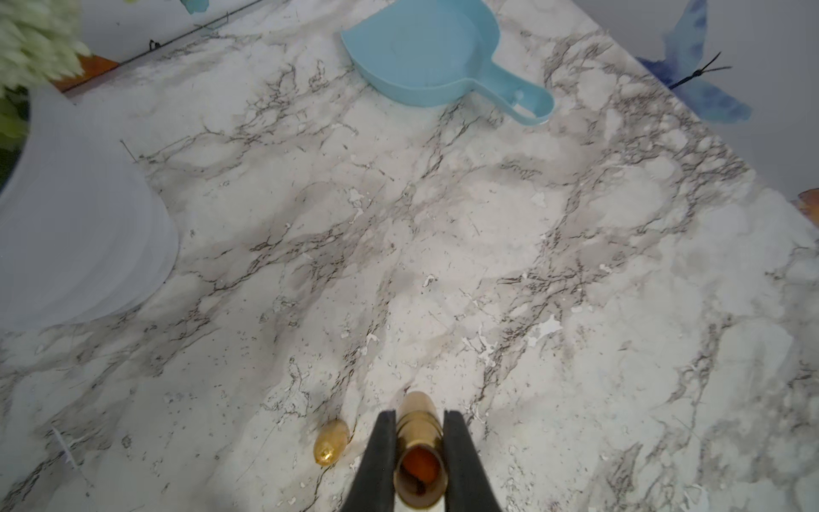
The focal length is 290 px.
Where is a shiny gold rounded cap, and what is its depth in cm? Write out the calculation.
Position in the image: (334, 434)
Edges: (319, 464), (341, 420)
Apparent size = √((341 - 319)² + (464 - 420)²) = 49 px
Real size ≈ 3.1 cm
Distance from the camera = focal length · real size / apparent size = 290 · 3.1 / 49 = 18.3 cm
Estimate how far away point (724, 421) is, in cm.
23.0
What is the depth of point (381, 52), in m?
0.270
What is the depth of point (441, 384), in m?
0.212
